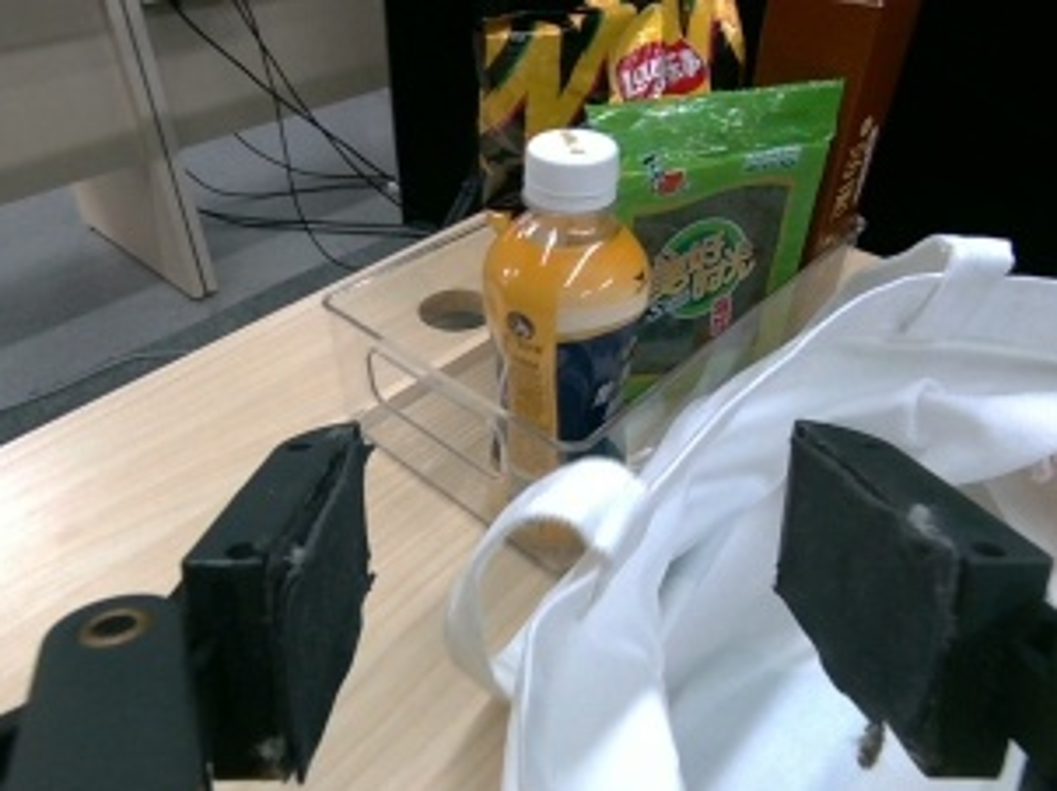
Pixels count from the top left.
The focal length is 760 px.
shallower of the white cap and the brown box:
the white cap
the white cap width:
3 cm
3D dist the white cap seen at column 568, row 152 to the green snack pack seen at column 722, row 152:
12 cm
